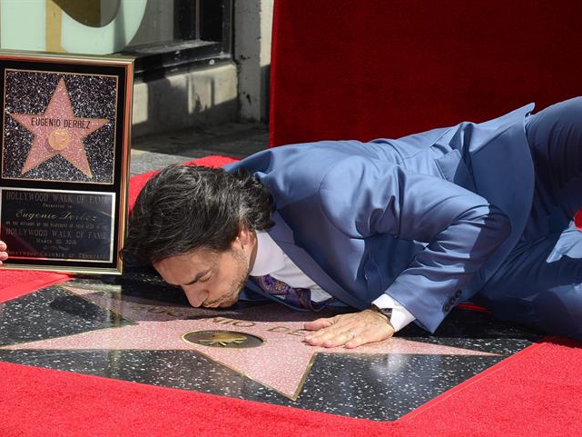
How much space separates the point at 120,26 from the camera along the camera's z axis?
665 centimetres

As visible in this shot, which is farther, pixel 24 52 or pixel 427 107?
pixel 427 107

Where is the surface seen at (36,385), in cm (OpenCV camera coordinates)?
(-61, 40, 271)

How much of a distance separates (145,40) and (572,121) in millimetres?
4030

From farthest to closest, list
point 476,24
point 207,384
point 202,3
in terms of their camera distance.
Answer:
point 202,3 → point 476,24 → point 207,384

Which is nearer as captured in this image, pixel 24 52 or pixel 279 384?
pixel 279 384

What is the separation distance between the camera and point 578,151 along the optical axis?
332 cm

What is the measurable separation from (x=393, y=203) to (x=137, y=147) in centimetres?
356

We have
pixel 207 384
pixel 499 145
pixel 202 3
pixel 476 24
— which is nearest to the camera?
pixel 207 384

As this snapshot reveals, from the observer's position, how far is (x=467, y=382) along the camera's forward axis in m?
2.89

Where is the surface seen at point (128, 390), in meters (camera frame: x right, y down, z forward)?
(-0.39, 0.41, 2.71)

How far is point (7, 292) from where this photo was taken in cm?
350

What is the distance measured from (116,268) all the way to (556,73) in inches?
90.1

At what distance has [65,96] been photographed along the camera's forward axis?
3.64 meters

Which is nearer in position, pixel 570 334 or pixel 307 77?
pixel 570 334

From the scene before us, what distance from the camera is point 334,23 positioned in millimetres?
5456

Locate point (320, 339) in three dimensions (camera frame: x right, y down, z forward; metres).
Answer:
(0.08, 0.33, 3.08)

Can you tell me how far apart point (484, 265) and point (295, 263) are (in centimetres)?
56

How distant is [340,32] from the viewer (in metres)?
5.45

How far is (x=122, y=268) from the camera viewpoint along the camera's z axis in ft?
12.2

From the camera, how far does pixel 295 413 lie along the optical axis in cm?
260

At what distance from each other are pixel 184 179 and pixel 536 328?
3.74ft

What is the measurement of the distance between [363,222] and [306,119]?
103 inches
